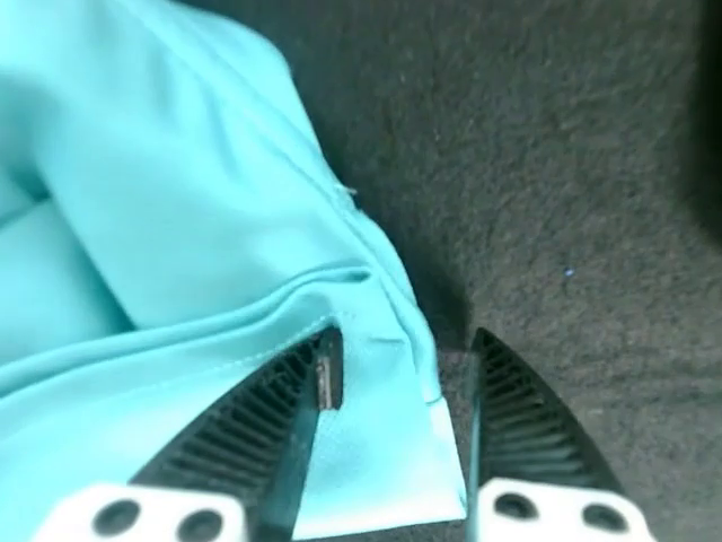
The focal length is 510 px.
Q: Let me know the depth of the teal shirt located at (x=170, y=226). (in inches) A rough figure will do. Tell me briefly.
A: Around 5 inches.
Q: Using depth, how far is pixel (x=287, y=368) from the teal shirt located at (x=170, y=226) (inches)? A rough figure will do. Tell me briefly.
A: Approximately 2 inches.
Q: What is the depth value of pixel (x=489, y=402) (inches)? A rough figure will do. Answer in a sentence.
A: It's 4 inches away.
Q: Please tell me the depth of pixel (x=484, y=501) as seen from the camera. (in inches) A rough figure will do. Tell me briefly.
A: Depth: 3 inches.
